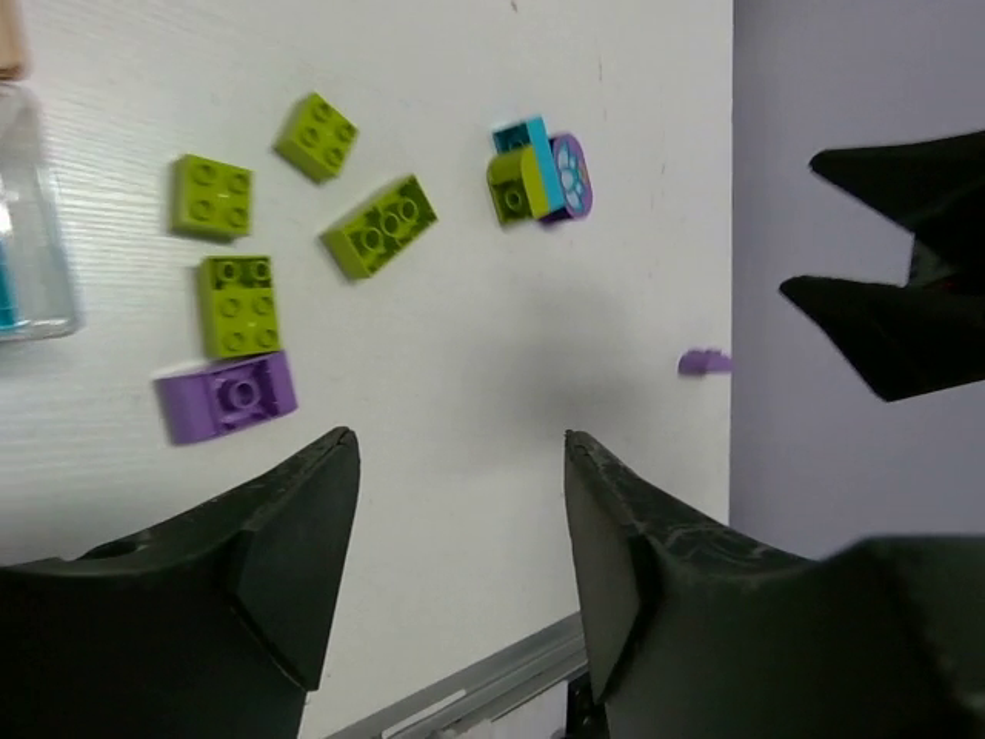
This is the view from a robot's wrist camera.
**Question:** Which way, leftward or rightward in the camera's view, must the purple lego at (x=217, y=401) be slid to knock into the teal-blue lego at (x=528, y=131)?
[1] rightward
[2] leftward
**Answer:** 1

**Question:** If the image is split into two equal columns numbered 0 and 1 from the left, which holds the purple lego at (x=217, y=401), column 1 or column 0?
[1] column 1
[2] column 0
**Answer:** 2

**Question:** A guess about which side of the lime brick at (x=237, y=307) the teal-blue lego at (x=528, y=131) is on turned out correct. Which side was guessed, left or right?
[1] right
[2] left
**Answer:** 1

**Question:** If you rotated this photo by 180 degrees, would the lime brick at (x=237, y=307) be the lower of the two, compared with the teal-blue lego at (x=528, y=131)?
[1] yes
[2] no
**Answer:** 2

